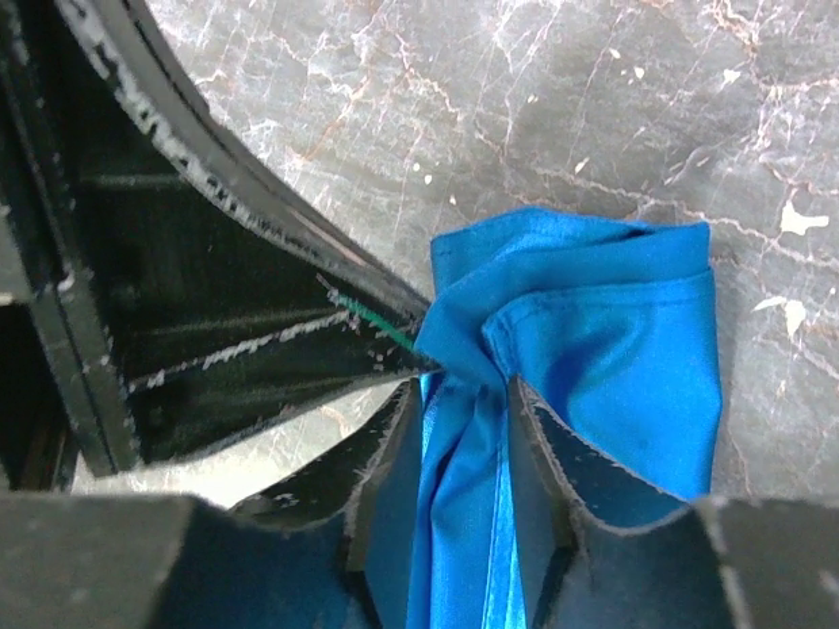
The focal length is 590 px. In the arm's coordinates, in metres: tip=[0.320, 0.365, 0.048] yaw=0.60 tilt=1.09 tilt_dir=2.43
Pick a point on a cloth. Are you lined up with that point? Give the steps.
Cloth: pixel (571, 307)
Spot straight below the gripper: (483, 393)
Error right in the image ≈ 0.025 m
Error up in the image ≈ 0.021 m
Image right, in the arm's axes = (cos(yaw), sin(yaw)) = (cos(0.60), sin(0.60)) = (0.825, 0.565)
Image up, in the arm's axes = (-sin(yaw), cos(yaw)) = (-0.565, 0.825)
Move = error right × image right + error up × image up = 0.025 × (0.825, 0.565) + 0.021 × (-0.565, 0.825) = (0.009, 0.031) m
Goal = tip + move = (0.320, 0.365) + (0.009, 0.031) = (0.329, 0.396) m
Distance to move = √(0.009² + 0.031²) = 0.032 m
Lined up (within 0.02 m)? 0.032 ≥ 0.02, so no
